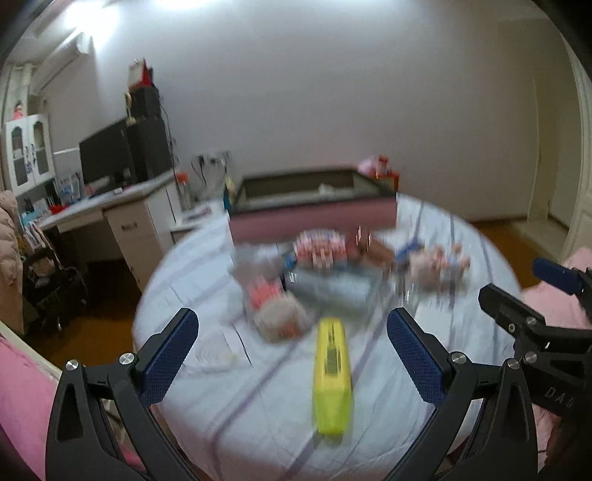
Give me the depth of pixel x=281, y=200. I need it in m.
I'd estimate 0.519 m.
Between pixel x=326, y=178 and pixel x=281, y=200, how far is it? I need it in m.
roughly 0.128 m
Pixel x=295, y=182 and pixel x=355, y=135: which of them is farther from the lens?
Pixel x=355, y=135 is farther.
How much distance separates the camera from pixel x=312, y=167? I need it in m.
Depth: 1.427 m.
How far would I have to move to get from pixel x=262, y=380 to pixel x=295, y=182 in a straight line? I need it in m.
It comes to 0.465 m.
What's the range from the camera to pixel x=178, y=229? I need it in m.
Its depth is about 1.160 m.
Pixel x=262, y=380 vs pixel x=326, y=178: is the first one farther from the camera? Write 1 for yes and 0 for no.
0
